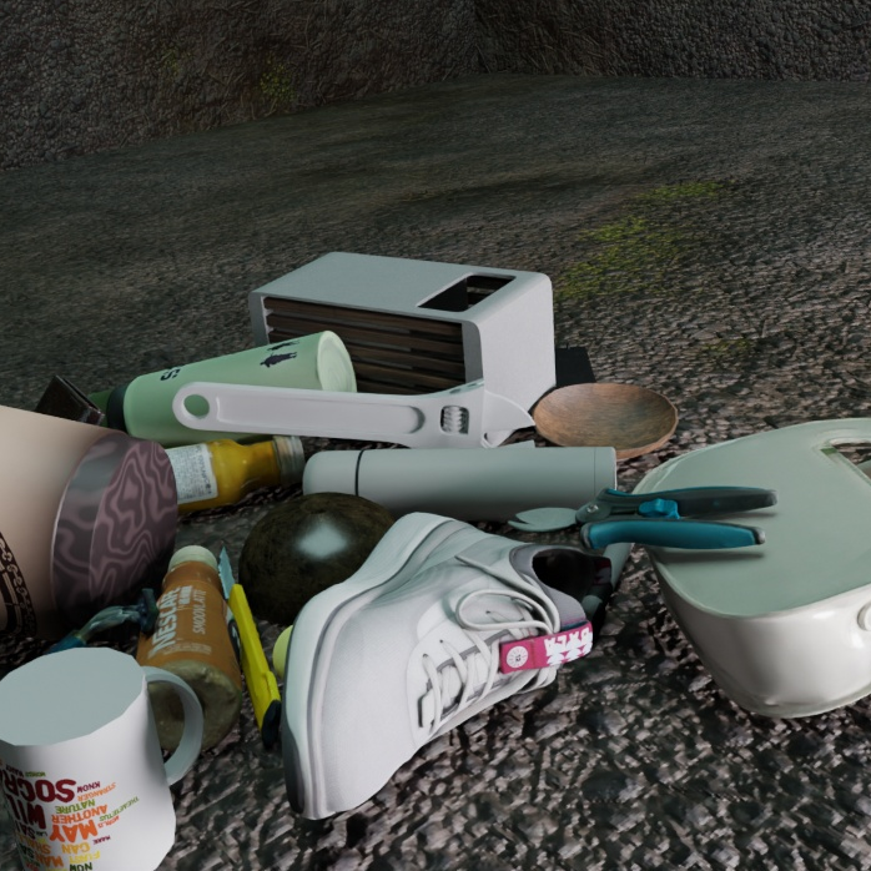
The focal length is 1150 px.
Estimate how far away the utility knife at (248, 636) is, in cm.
70.0
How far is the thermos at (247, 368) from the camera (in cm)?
94.2
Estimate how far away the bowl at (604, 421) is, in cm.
91.6
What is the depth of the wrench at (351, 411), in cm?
86.5
